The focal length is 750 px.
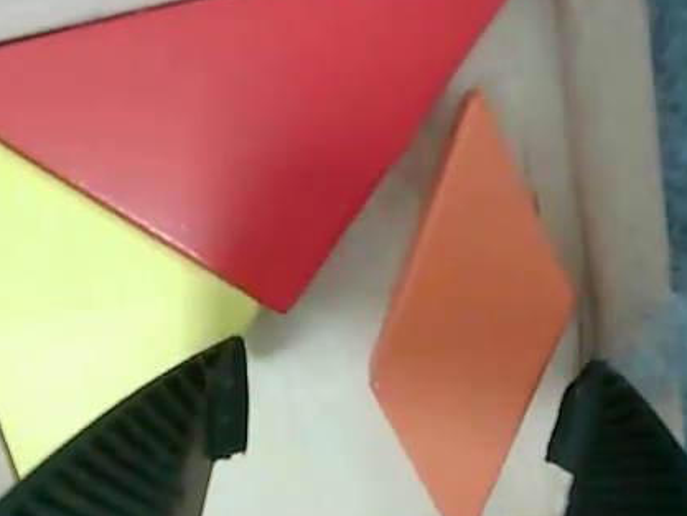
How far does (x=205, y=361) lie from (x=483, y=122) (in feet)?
0.182

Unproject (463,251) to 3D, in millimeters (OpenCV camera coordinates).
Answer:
(18, -1, 118)

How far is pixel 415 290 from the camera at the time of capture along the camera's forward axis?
0.119m

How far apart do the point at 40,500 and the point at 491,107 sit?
0.084m

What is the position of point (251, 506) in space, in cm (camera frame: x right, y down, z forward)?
(-1.8, 4.8, 14.4)

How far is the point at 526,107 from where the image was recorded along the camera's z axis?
118 millimetres

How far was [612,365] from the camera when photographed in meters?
0.127

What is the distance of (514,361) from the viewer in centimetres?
12.1

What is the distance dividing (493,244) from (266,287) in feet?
0.122

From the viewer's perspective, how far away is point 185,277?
0.126 meters

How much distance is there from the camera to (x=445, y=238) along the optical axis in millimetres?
117

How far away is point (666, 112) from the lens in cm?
11.4

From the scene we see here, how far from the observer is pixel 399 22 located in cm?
11.1

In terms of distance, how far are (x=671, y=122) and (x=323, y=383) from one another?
7.0 cm

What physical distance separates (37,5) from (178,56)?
0.077 ft

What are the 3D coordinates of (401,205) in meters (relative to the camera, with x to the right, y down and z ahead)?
(0.009, -0.009, 0.124)

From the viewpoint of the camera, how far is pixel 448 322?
0.120 m
